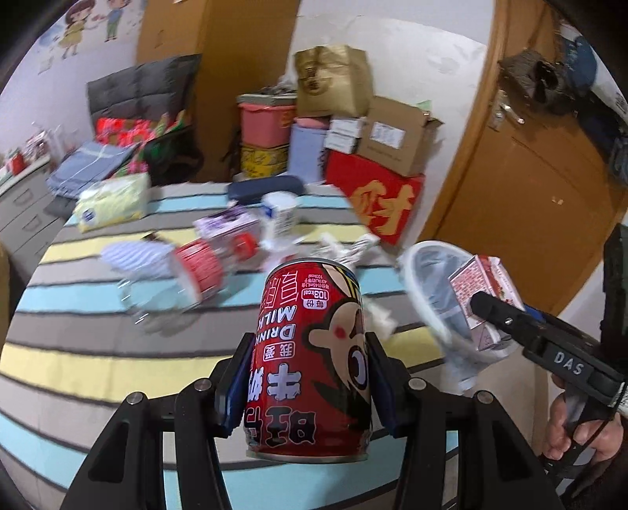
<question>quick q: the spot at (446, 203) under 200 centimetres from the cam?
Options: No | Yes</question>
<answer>Yes</answer>
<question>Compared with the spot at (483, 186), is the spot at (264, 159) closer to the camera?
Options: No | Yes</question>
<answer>No</answer>
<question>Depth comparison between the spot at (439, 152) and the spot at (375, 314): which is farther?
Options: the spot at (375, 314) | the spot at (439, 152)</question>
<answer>the spot at (439, 152)</answer>
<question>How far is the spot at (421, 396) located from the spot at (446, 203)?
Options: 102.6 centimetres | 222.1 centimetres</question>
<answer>102.6 centimetres</answer>
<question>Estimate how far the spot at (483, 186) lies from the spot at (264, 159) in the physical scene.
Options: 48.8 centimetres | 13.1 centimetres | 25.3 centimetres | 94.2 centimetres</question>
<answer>94.2 centimetres</answer>
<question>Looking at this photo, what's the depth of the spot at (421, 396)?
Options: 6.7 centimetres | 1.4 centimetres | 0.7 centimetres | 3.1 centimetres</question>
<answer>6.7 centimetres</answer>
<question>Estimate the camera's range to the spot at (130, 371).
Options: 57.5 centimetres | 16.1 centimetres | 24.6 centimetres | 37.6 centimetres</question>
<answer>16.1 centimetres</answer>
